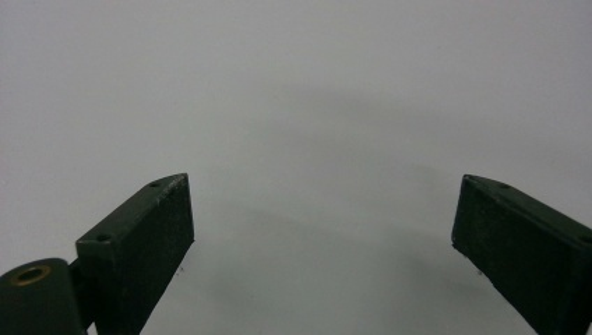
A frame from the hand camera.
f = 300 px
The surface at (229, 32) or the surface at (496, 302), farther from camera?
the surface at (229, 32)
How far is the surface at (157, 108) away from the surface at (31, 225)?
6.9 cm
Tell me the distance from the viewpoint to the surface at (328, 39).
17.3 cm
How far is the surface at (157, 108) from me, looking through this camera?
14.8 cm
Checking: how far is the surface at (31, 225) from my camera right now?
11.7 cm
From where this photo was taken, how far away is the surface at (259, 138)?
13.7 cm
Would you say the surface at (271, 159) lies more than 10 cm from where the camera is? (Y/N)
Y
